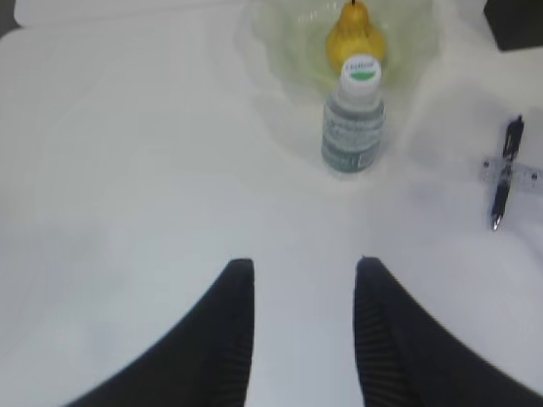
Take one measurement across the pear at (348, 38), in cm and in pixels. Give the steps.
Actual size ≈ 6.0 cm
Edge pixels: (326, 51), (371, 25)
Size in the image = √((371 - 326)² + (51 - 25)²) = 52 px
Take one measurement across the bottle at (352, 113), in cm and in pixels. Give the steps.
Actual size ≈ 5.6 cm
Edge pixels: (323, 112), (385, 115)
Size in the image = √((385 - 323)² + (115 - 112)²) = 62 px
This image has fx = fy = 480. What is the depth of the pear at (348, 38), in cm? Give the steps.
Depth = focal length · actual size / size in the image = 480 · 6.0 / 52 = 55.4 cm
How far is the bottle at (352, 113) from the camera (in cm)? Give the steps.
Depth = focal length · actual size / size in the image = 480 · 5.6 / 62 = 43.4 cm
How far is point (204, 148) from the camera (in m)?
0.559
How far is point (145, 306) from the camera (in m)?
0.483
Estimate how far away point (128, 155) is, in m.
0.560
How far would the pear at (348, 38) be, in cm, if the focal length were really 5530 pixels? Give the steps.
Depth = focal length · actual size / size in the image = 5530 · 6.0 / 52 = 638.1 cm
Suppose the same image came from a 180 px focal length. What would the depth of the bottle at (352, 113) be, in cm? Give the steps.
Depth = focal length · actual size / size in the image = 180 · 5.6 / 62 = 16.3 cm
